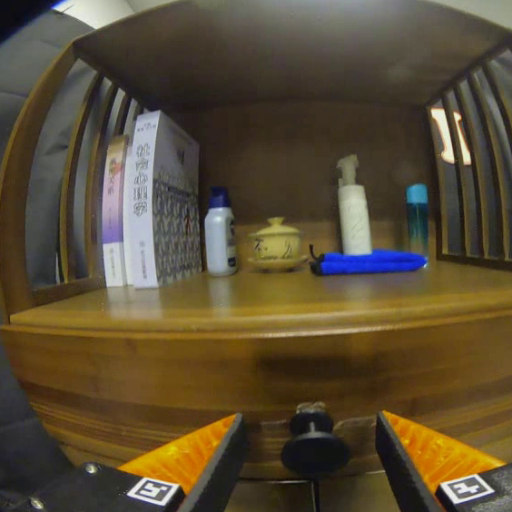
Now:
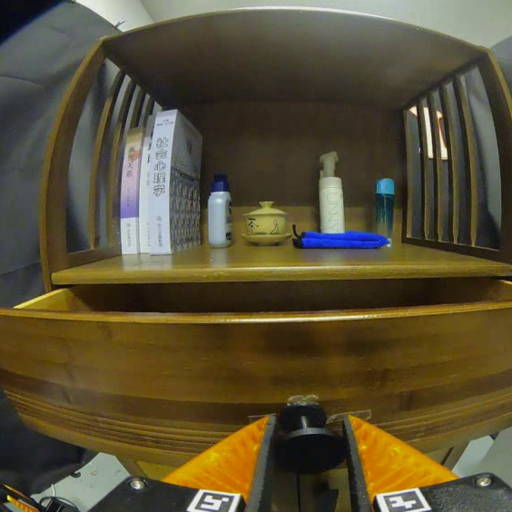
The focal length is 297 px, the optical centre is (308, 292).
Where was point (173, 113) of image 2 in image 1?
[156, 116]
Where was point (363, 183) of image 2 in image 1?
[389, 192]
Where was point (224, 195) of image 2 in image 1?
[224, 212]
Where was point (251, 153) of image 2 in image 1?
[257, 162]
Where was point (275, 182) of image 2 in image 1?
[286, 194]
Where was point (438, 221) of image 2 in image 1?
[483, 232]
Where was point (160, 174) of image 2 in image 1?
[141, 189]
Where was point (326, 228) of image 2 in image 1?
[349, 247]
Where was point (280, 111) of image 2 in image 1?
[286, 112]
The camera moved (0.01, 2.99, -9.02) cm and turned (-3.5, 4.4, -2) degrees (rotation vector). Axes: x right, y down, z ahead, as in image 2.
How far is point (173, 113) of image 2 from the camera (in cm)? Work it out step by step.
In image 1: (156, 116)
Lens distortion: too large to triangulate
Estimated depth ≈ 32.4 cm
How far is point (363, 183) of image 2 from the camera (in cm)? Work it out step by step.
In image 1: (389, 192)
Lens distortion: too large to triangulate
Estimated depth ≈ 58.8 cm
